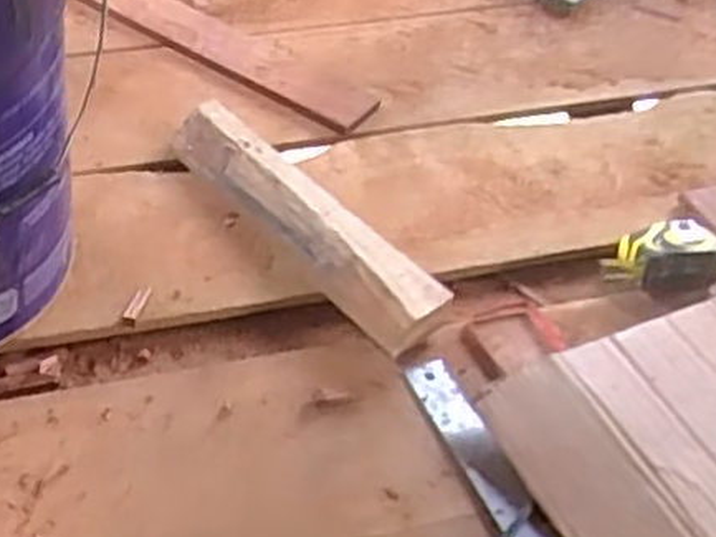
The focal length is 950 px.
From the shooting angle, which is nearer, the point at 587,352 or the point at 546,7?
the point at 587,352

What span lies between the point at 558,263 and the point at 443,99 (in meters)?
0.232

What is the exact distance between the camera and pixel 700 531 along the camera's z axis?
0.711 metres

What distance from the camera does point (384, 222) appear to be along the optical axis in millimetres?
896

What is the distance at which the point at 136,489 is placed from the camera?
67.5cm

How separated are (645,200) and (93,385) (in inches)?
21.86

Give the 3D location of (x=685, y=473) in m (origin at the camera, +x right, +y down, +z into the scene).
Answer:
(0.230, 0.150, 0.741)

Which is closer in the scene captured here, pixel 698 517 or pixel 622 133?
pixel 698 517

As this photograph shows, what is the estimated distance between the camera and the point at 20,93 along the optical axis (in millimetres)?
586

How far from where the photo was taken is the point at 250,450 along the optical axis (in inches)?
28.22

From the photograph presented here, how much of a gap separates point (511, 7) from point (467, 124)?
24.3 centimetres

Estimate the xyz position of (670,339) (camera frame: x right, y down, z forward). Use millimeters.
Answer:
(244, 58, 824)

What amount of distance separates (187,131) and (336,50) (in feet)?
0.776

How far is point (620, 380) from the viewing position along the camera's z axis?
778mm

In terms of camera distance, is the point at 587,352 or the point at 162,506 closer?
the point at 162,506

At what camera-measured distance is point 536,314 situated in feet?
2.806

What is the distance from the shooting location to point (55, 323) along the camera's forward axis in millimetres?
751

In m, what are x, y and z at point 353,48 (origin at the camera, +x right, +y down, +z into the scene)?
(-0.010, -0.243, 1.077)

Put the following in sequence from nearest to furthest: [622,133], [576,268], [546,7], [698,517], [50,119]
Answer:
[50,119] → [698,517] → [576,268] → [622,133] → [546,7]

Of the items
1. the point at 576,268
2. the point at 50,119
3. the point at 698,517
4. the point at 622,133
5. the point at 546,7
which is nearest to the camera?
the point at 50,119

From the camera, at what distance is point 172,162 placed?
2.952 ft

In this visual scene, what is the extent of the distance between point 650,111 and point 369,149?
0.312 metres

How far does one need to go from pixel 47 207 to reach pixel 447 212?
392mm
